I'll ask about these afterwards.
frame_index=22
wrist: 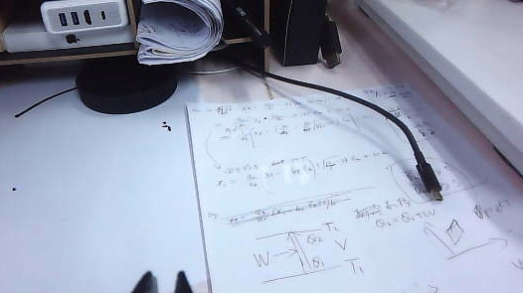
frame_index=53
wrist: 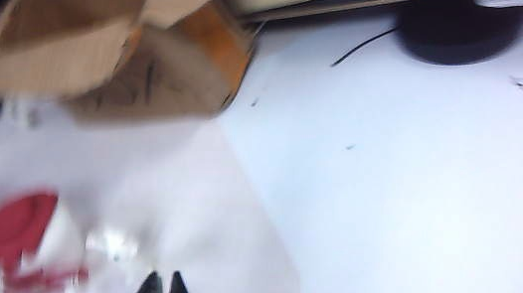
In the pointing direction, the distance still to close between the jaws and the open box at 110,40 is 0.255 m.
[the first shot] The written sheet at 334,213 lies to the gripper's right.
